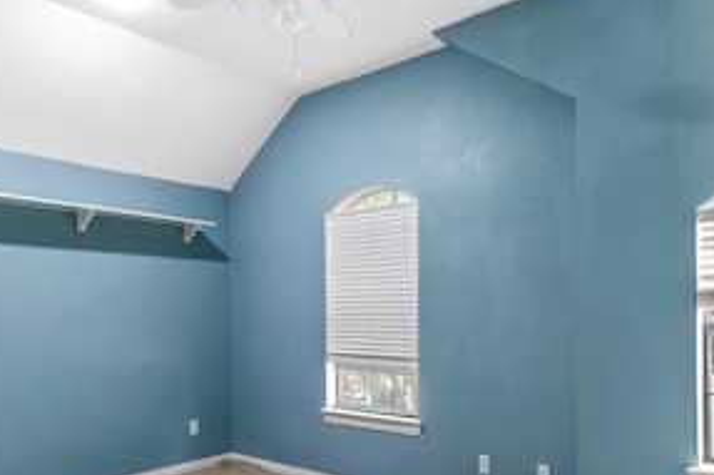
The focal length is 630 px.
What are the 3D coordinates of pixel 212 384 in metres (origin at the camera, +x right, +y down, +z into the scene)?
(-1.21, 1.31, 5.56)

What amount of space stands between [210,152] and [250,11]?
1.75 metres

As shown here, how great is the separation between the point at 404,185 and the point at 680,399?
2.33 metres

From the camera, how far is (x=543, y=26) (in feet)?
11.7

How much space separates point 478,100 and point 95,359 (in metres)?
3.36

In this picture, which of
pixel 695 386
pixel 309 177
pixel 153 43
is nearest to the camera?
pixel 695 386

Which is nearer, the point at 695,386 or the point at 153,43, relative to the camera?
the point at 695,386

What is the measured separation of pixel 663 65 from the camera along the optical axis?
308 centimetres

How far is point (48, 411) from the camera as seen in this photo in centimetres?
463

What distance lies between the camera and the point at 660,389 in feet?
9.59

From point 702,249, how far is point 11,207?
4365 millimetres

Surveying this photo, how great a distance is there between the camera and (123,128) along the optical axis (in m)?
4.84

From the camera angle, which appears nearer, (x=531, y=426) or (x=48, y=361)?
(x=531, y=426)

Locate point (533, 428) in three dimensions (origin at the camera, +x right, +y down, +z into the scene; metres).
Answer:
(1.09, 1.18, 3.67)

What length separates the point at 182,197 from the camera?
18.0 feet

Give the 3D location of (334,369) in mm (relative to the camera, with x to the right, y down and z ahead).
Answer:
(-143, 1056, 4914)

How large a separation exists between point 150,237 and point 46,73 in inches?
59.8

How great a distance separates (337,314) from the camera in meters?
4.89

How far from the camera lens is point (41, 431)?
15.0ft

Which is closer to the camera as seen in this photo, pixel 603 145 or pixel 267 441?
pixel 603 145

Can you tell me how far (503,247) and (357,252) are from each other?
125 centimetres

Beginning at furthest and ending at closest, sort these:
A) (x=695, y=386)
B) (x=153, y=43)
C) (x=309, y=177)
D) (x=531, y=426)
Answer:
(x=309, y=177) → (x=153, y=43) → (x=531, y=426) → (x=695, y=386)

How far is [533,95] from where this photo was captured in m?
3.85
